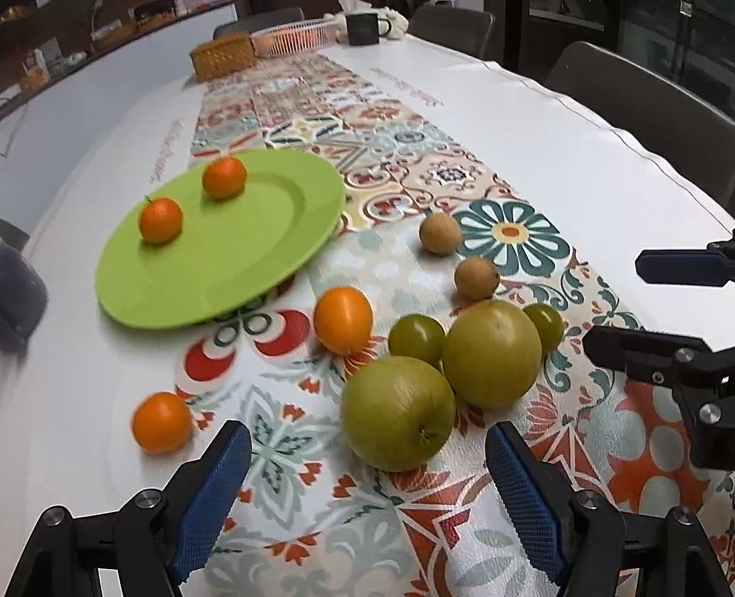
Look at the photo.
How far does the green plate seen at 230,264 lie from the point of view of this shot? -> 10 inches.
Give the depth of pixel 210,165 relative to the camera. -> 12 inches.
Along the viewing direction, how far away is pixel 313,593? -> 5 inches.
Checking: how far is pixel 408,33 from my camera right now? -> 35 inches.
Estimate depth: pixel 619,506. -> 5 inches.
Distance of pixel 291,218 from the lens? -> 11 inches.
